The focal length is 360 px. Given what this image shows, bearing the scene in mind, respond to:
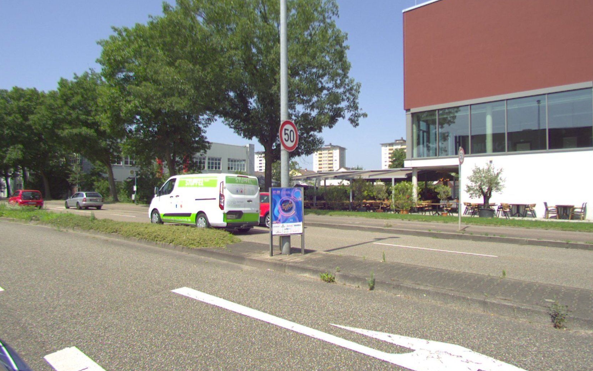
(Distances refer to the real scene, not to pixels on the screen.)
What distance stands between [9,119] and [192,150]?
33.1m

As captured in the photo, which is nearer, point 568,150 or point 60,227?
point 60,227

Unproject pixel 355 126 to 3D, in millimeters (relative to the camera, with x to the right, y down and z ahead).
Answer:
(3755, -3666, 22734)

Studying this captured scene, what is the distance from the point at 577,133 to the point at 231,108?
3364cm

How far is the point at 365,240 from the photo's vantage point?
11.3 m

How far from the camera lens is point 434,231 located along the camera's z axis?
524 inches

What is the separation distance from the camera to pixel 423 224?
15492mm

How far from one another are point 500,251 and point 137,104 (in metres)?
24.0

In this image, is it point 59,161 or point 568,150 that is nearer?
point 568,150

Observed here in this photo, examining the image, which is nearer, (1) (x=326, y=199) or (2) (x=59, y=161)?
(1) (x=326, y=199)

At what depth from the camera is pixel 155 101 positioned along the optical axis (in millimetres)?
21616

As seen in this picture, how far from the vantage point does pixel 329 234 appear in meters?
12.9

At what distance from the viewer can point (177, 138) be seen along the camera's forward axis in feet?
91.3

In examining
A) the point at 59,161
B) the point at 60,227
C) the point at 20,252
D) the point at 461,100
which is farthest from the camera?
the point at 59,161

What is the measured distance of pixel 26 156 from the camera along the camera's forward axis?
160ft

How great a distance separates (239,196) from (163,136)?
75.7 ft

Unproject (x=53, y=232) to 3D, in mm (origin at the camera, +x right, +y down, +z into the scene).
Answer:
(-8296, 1569, 12126)

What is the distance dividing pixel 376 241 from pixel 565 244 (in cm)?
536

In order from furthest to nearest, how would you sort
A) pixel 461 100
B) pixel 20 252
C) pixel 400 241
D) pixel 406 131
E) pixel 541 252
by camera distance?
1. pixel 406 131
2. pixel 461 100
3. pixel 400 241
4. pixel 541 252
5. pixel 20 252

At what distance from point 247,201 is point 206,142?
82.7 feet

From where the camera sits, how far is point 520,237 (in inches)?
447

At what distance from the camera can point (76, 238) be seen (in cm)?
1042

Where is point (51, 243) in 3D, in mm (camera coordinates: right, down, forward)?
(-6653, 1535, 9640)
